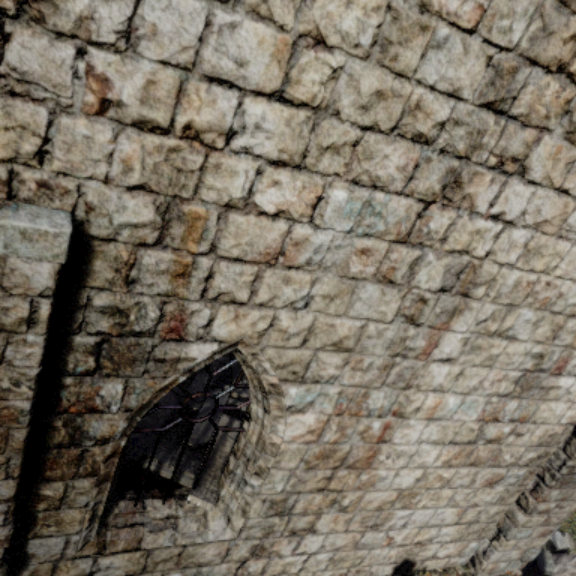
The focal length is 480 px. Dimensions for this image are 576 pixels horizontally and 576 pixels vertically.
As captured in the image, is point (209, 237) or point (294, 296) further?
point (294, 296)

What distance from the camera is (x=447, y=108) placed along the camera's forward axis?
4255mm

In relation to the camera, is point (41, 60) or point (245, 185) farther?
point (245, 185)

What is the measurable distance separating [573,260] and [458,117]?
2.83 metres

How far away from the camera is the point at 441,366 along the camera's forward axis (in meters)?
6.28

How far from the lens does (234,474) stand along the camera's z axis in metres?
6.46

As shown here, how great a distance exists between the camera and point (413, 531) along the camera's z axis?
329 inches

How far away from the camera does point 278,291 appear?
15.4ft

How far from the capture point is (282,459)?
621cm

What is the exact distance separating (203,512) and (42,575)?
2032 millimetres

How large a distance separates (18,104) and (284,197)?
83.6 inches

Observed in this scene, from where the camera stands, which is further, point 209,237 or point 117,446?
point 117,446

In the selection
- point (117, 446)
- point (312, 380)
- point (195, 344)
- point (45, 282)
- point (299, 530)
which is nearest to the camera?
point (45, 282)

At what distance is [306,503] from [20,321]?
4.91 metres

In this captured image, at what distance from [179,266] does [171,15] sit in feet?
6.39

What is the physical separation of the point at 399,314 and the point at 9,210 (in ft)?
13.2

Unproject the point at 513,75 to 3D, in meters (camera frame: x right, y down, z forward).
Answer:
(1.97, -1.88, 4.31)

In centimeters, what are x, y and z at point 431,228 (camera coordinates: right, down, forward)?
(144, -62, 499)

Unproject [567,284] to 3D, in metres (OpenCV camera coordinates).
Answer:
(3.46, -0.07, 6.27)

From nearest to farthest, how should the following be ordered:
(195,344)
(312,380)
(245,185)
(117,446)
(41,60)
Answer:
1. (41,60)
2. (245,185)
3. (195,344)
4. (117,446)
5. (312,380)

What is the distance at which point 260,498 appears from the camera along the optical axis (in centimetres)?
648

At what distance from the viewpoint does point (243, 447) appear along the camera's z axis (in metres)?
6.29

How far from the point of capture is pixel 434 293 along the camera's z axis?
5.52 m
